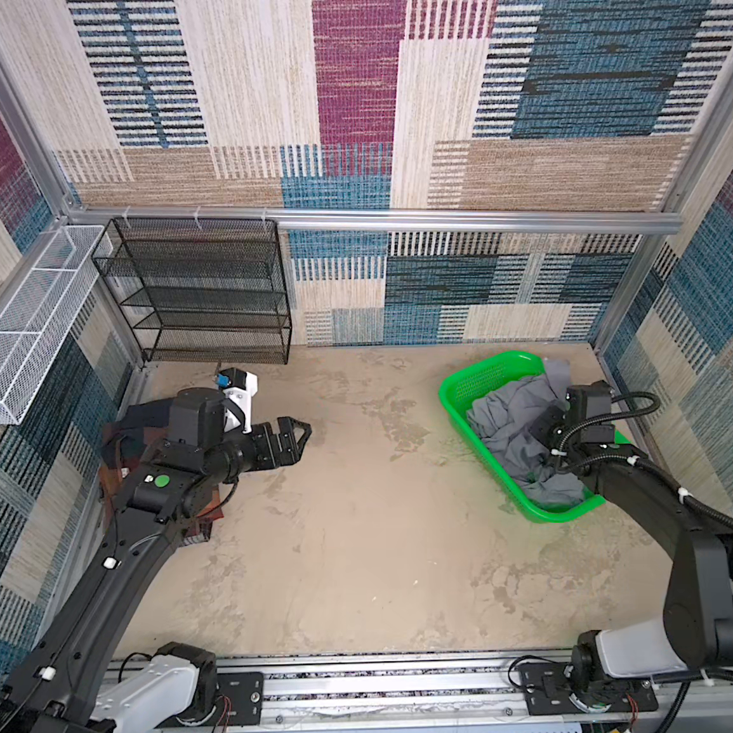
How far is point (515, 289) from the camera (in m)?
1.156
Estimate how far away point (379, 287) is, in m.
1.141
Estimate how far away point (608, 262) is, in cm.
109.8
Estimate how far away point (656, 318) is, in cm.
105.0
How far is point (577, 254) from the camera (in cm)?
107.8
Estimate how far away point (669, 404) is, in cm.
101.9
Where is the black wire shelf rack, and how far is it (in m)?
(231, 304), 1.168 m
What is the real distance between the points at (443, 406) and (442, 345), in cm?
31.5
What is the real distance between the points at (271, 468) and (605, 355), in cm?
100.8
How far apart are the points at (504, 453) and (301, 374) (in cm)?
51.2
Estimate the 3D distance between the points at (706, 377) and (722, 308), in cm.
13.2
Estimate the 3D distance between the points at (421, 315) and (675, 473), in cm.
65.3
